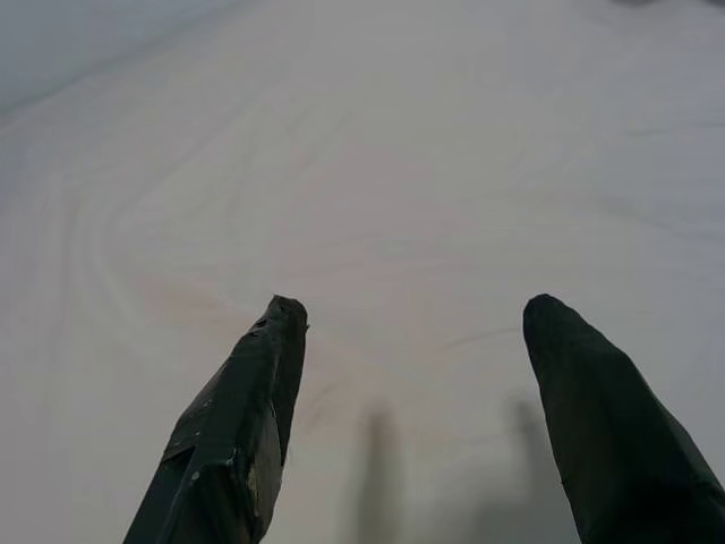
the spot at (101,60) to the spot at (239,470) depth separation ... 0.786 meters
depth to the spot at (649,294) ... 0.198 meters
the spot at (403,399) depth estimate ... 0.212 meters
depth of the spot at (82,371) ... 0.308 meters
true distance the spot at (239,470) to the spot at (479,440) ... 0.147 meters
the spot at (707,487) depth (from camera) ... 0.060 meters
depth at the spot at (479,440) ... 0.189 meters
